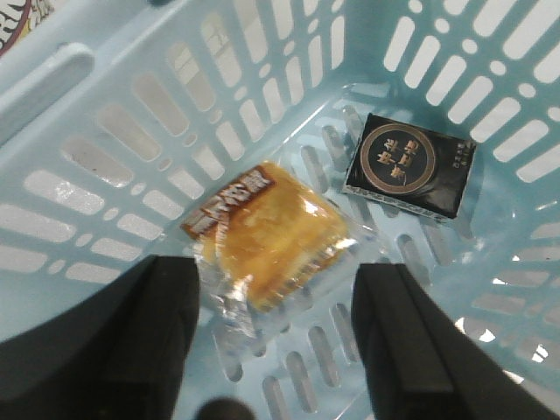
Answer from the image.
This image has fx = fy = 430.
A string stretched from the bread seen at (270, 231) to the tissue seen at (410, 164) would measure 10.3 cm.
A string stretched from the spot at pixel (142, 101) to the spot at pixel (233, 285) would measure 11.8 cm.
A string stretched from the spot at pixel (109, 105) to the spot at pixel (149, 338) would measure 11.7 cm.
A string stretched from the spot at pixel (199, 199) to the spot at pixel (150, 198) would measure 5.3 cm.
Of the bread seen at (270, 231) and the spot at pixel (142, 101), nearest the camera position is the spot at pixel (142, 101).
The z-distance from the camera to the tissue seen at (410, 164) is 28.0 cm.
